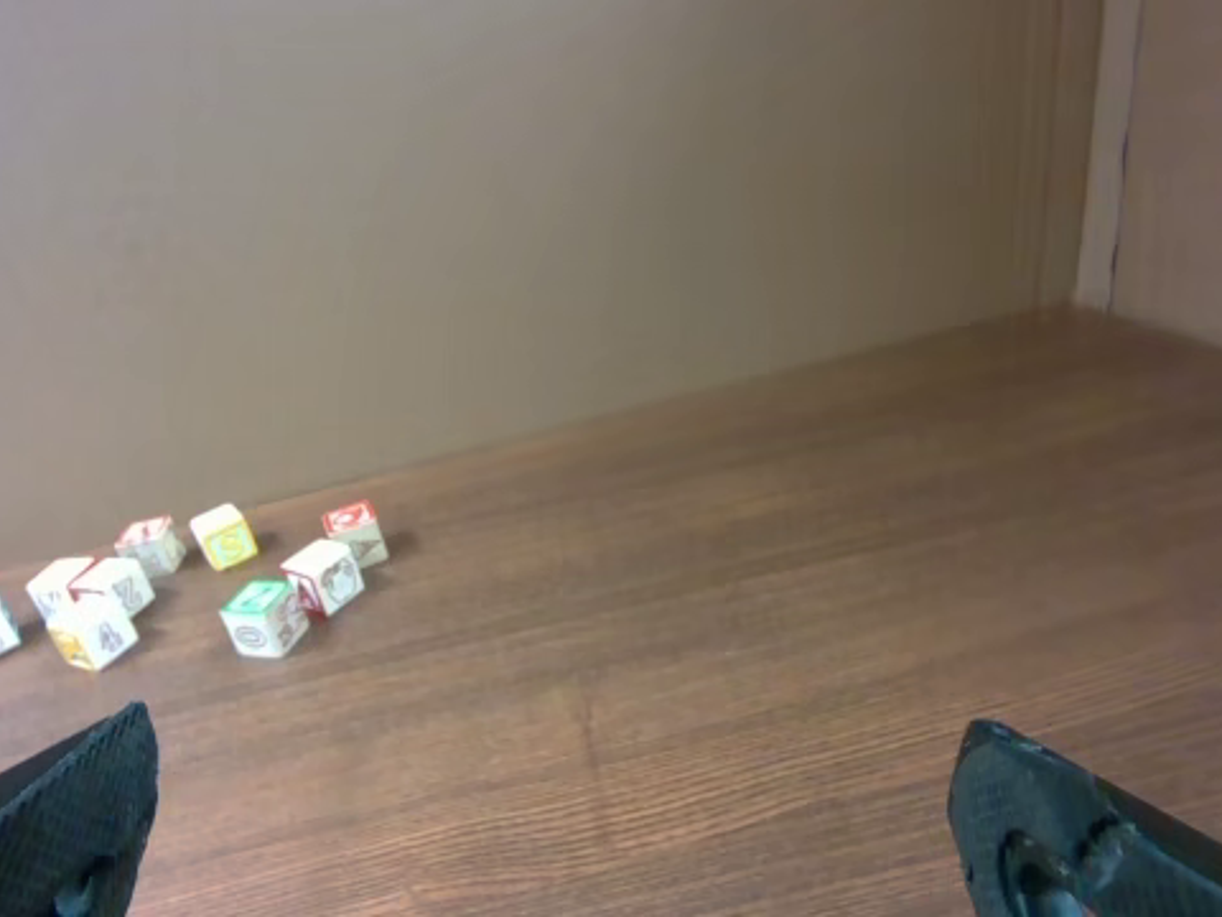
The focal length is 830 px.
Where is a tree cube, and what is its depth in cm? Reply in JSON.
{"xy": [266, 622], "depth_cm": 42.9}
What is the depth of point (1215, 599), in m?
0.344
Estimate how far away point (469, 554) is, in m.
0.493
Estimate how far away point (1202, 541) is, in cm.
37.8
